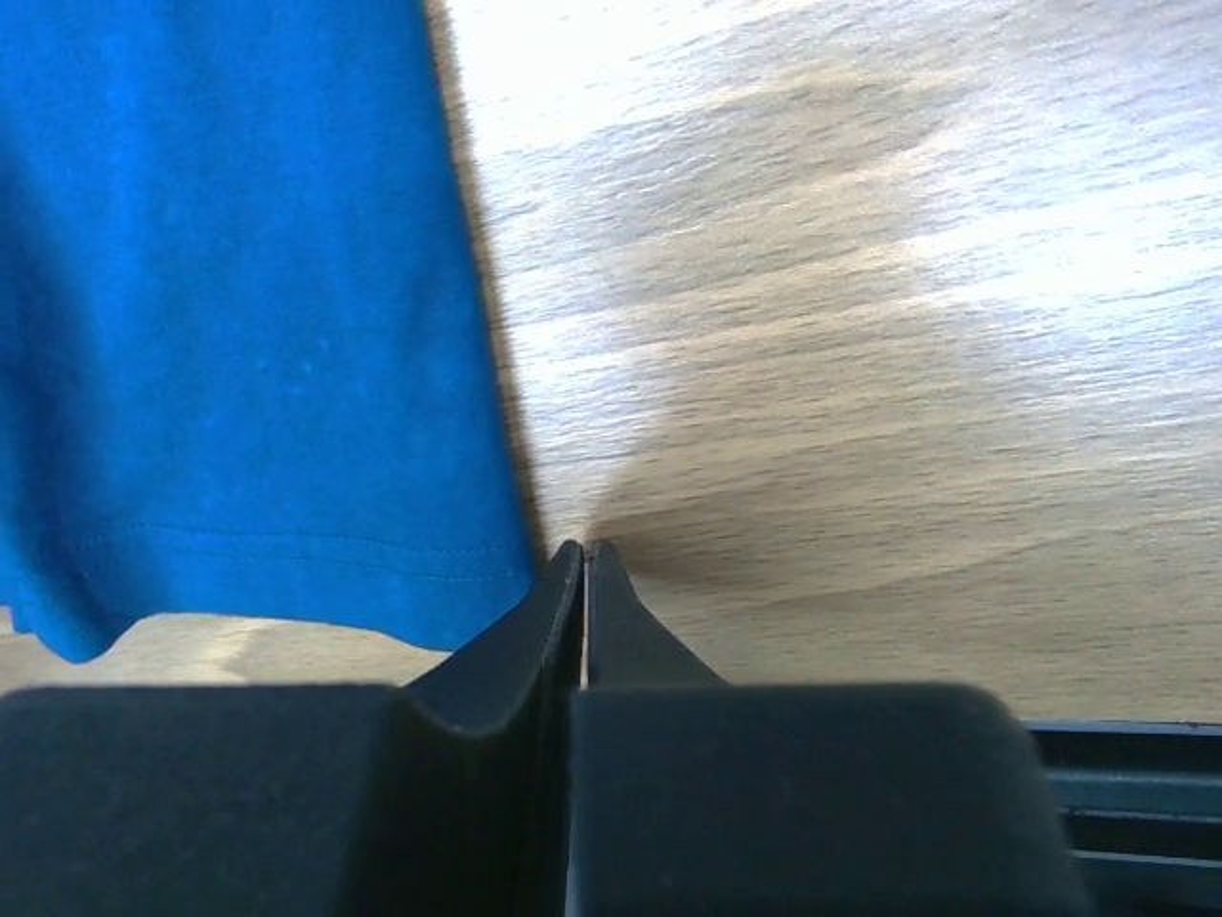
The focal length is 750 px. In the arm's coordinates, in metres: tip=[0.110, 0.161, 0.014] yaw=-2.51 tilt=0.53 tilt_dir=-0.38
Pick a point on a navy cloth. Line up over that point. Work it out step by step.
Navy cloth: pixel (252, 425)
Where the gripper would land: (594, 548)
Error right in the image ≈ -0.067 m
Error up in the image ≈ 0.025 m
Image right, in the arm's axes = (cos(yaw), sin(yaw)) = (cos(-2.51), sin(-2.51)) = (-0.807, -0.590)
Image up, in the arm's axes = (-sin(yaw), cos(yaw)) = (0.590, -0.807)
Move = error right × image right + error up × image up = -0.067 × (-0.807, -0.590) + 0.025 × (0.590, -0.807) = (0.069, 0.019) m
New position = tip + move = (0.110, 0.161) + (0.069, 0.019) = (0.179, 0.180) m
Length of the move = √(0.069² + 0.019²) = 0.072 m
Lined up before moving (within 0.02 m)? 0.072 ≥ 0.02, so no
